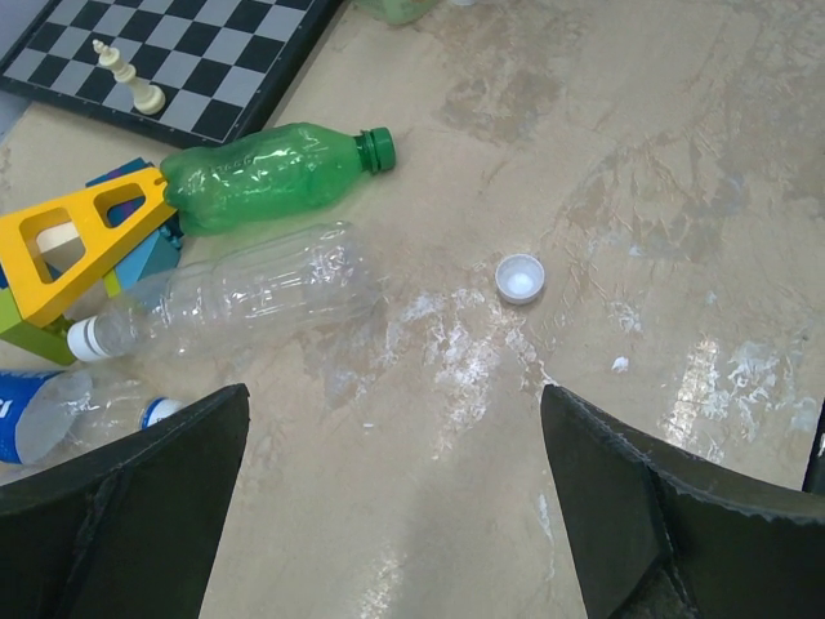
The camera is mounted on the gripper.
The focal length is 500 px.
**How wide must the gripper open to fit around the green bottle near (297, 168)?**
~6.0 centimeters

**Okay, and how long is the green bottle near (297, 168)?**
~16.0 centimeters

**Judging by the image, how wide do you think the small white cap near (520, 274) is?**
~3.0 centimeters

